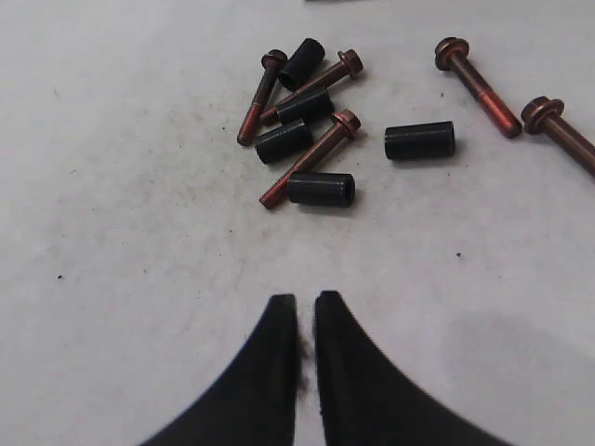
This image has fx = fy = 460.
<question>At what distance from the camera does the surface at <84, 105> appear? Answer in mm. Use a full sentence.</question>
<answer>The camera depth at the surface at <84, 105> is 375 millimeters.</answer>
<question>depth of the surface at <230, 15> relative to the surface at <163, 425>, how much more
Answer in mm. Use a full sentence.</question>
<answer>From the viewpoint, the surface at <230, 15> is farther than the surface at <163, 425> by approximately 178 millimeters.</answer>
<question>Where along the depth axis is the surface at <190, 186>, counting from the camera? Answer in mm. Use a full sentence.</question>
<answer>The surface at <190, 186> lies at roughly 280 millimeters from the camera.</answer>
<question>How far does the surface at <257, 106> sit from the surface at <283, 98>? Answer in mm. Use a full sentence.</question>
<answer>The distance from the surface at <283, 98> to the surface at <257, 106> is 20 millimeters.</answer>
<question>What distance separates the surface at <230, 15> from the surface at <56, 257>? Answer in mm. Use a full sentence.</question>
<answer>The distance from the surface at <230, 15> to the surface at <56, 257> is 231 millimeters.</answer>
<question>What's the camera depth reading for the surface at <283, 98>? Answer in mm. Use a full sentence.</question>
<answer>The estimated depth of the surface at <283, 98> from the camera is 276 millimeters.</answer>
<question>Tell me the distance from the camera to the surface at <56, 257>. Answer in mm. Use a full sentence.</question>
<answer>The surface at <56, 257> appears at a camera distance of 283 millimeters.</answer>
